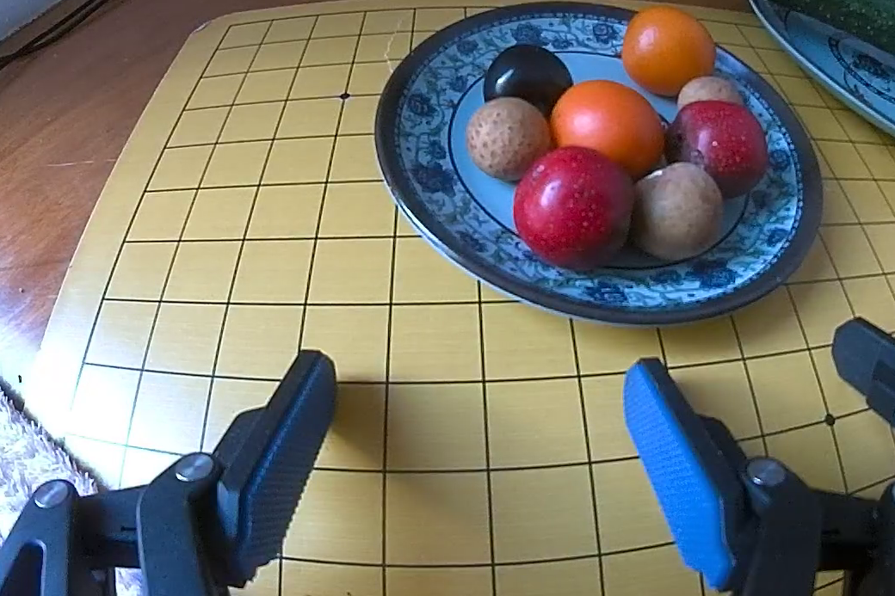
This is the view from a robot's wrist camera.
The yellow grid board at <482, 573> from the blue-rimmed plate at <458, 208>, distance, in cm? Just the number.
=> 9.5
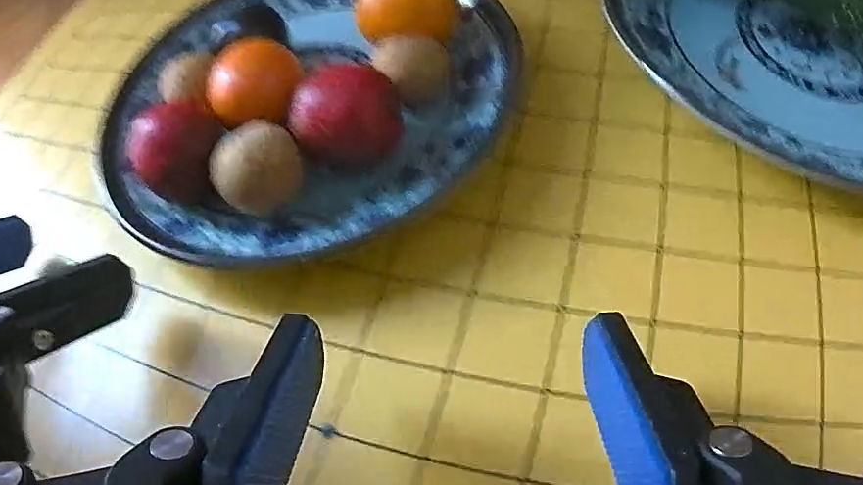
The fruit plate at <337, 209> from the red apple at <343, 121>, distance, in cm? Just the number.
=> 2.6
